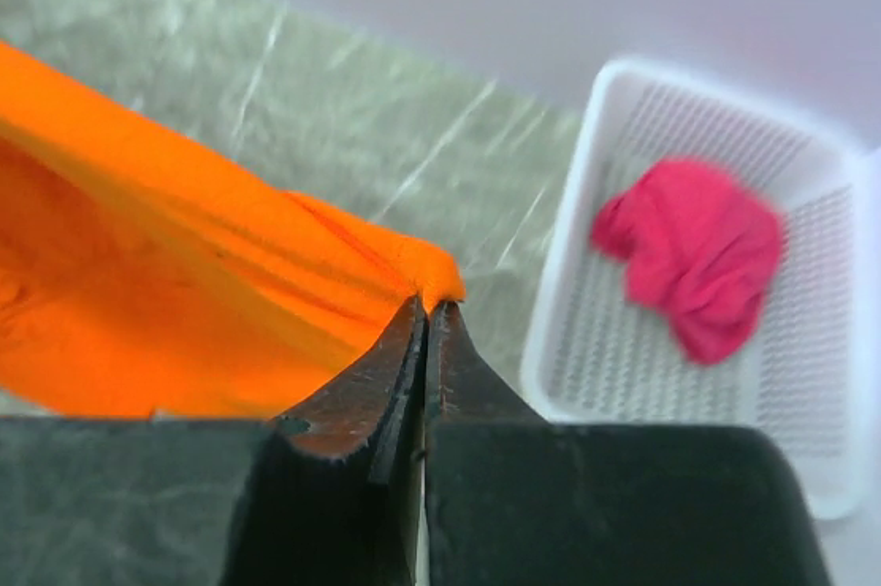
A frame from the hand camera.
(1) If you stretched a string from the white basket @ column 829, row 365 straight to the crumpled crimson-pink t-shirt @ column 694, row 254, how long would it be? No need to be exact. Reply in plain English.
Solution: About 14 centimetres apart.
(2) Can the hand, opened 8.6 centimetres, get around the crumpled crimson-pink t-shirt @ column 694, row 254? (Y/N)
Solution: N
(3) From this vantage point, how far off is the white basket @ column 829, row 365? No need to be exact. Reply in plain English.
Solution: The white basket @ column 829, row 365 sits about 50 centimetres away.
